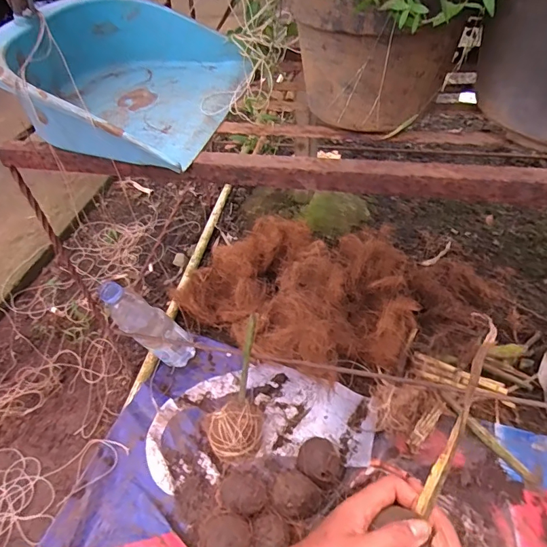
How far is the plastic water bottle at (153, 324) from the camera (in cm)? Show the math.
Edge pixels: (99, 288), (193, 358)
Real size ~ 19.6 cm
Size in the image = sqrt((193 - 99)**2 + (358 - 288)**2) = 117 px
Focal length ~ 430 px
Depth = focal length * real size / size in the image = 430 * 19.6 / 117 = 72.0 cm
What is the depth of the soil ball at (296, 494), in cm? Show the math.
Edge pixels: (269, 494), (322, 494)
Real size ~ 7.4 cm
Size in the image = 322 - 269 = 53 px
Depth = focal length * real size / size in the image = 430 * 7.4 / 53 = 60.0 cm
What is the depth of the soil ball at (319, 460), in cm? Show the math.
Edge pixels: (301, 445), (341, 476)
Real size ~ 7.5 cm
Size in the image = sqrt((341 - 301)**2 + (476 - 445)**2) = 51 px
Depth = focal length * real size / size in the image = 430 * 7.5 / 51 = 63.2 cm
